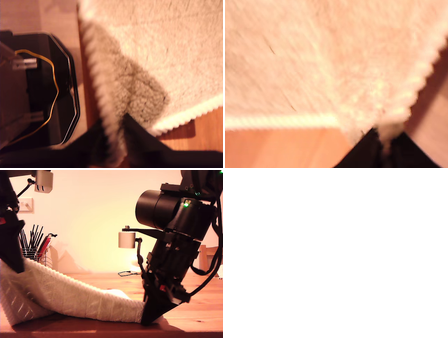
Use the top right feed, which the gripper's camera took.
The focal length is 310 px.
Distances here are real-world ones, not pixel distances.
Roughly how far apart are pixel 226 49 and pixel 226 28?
0.65 inches

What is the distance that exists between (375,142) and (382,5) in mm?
129

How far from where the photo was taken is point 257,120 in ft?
0.87

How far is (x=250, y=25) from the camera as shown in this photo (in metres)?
0.25

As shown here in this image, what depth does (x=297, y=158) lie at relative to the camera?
258 millimetres

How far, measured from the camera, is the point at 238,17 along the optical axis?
25.6 cm

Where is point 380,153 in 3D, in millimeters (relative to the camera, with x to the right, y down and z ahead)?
(16, 25, 113)

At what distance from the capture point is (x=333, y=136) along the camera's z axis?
246mm

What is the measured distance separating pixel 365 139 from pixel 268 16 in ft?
0.54

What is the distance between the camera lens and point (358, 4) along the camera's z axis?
22.0 cm

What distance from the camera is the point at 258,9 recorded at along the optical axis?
250 mm

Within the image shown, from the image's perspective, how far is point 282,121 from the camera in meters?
0.26

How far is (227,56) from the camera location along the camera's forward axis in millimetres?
263

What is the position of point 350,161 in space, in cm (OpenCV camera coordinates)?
(0.5, 2.4, 9.9)

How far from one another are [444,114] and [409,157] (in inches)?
34.01

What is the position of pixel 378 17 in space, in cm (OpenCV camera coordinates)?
(2.9, -4.7, 21.7)

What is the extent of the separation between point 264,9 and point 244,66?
4.7 cm

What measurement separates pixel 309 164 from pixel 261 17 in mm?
121
